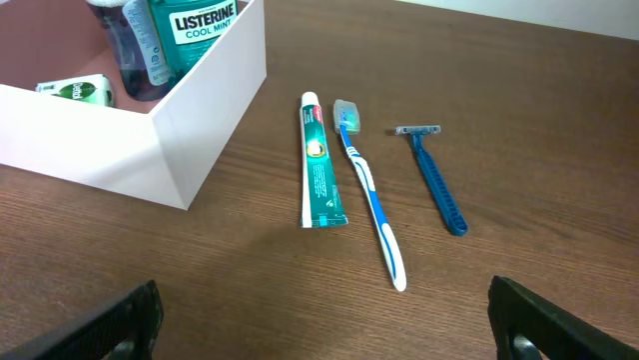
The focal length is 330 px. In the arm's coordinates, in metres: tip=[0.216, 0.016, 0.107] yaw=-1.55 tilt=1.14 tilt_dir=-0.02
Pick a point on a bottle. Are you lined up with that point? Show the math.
Bottle: at (192, 20)
Spot straight below the gripper: below the picture
Gap right in the picture ≈ -0.097 m
Gap up in the picture ≈ 0.220 m
Picture right, in the arm's axes = (cos(yaw), sin(yaw)) = (cos(-1.55), sin(-1.55)) = (0.021, -1.000)
Picture up, in the arm's axes = (-sin(yaw), cos(yaw)) = (1.000, 0.021)
Move = gap right × picture right + gap up × picture up = -0.097 × (0.021, -1.000) + 0.220 × (1.000, 0.021) = (0.218, 0.102) m
New position = tip + move = (0.216, 0.016) + (0.218, 0.102) = (0.434, 0.118) m
Distance to move = √(0.218² + 0.102²) = 0.241 m
Lined up (within 0.02 m)? 0.241 ≥ 0.02, so no
